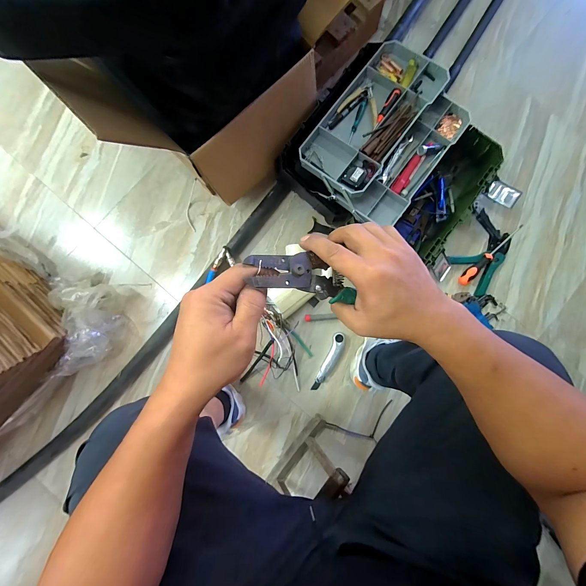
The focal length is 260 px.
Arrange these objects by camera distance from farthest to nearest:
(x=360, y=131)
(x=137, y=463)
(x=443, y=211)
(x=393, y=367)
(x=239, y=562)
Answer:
(x=443, y=211), (x=360, y=131), (x=393, y=367), (x=239, y=562), (x=137, y=463)

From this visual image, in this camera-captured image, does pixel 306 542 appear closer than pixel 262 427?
Yes

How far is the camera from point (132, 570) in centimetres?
20.5

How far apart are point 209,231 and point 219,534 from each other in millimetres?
685

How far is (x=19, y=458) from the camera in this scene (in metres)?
0.749

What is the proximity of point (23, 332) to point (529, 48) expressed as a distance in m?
1.728

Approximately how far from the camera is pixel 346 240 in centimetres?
25.5

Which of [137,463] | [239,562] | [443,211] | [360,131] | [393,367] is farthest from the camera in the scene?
[443,211]

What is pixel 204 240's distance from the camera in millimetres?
781

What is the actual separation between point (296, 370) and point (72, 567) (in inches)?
23.17

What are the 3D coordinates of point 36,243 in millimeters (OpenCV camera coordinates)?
(-760, -147, 783)

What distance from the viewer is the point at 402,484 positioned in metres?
0.356

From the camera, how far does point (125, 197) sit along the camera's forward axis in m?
0.801

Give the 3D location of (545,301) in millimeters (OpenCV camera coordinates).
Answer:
(761, 25, 799)

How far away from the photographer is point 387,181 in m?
0.672

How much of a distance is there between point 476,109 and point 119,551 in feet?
4.092

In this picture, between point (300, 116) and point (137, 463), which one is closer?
point (137, 463)

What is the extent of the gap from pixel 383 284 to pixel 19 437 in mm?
1065

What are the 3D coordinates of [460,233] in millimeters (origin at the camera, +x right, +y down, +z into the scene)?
(526, -186, 829)

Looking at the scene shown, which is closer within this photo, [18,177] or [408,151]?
[408,151]

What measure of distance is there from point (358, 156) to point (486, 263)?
0.500 meters

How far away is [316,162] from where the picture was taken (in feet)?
2.090

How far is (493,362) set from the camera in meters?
0.224
